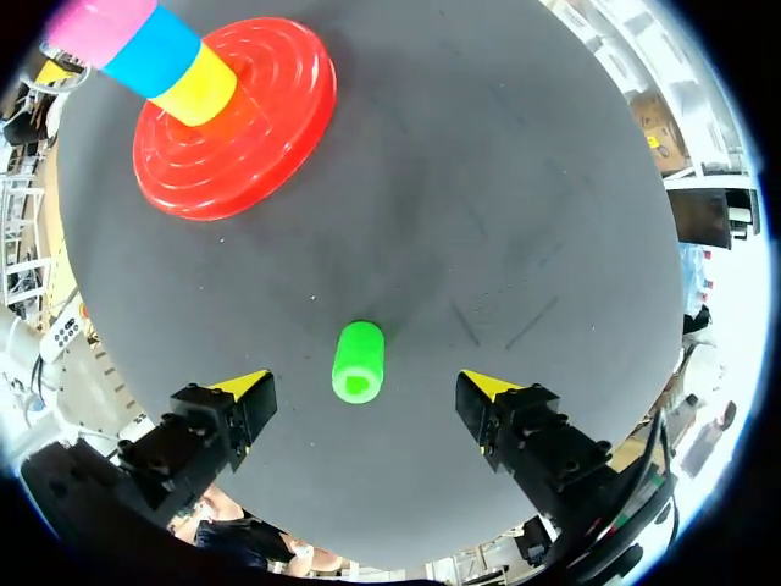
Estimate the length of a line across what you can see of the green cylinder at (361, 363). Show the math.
Real size ≈ 2.7 cm
Opposite edges: (333, 363), (385, 363)
Apparent size = 385 - 333 = 52 px
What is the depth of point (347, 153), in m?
0.144
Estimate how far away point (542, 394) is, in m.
0.066
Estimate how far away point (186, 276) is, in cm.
15.8
